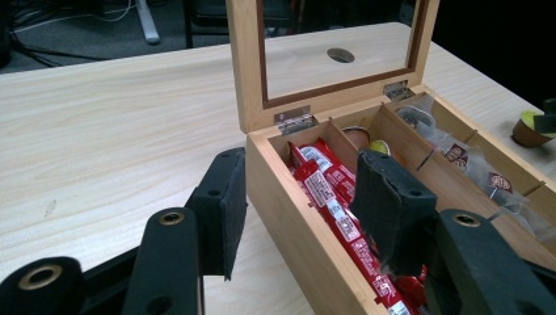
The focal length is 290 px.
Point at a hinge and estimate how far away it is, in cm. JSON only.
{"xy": [294, 121], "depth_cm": 25.3}
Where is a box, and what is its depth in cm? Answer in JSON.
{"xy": [365, 83], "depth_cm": 28.3}
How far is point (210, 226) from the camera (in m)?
0.07
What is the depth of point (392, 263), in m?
0.08
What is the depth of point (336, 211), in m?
0.20
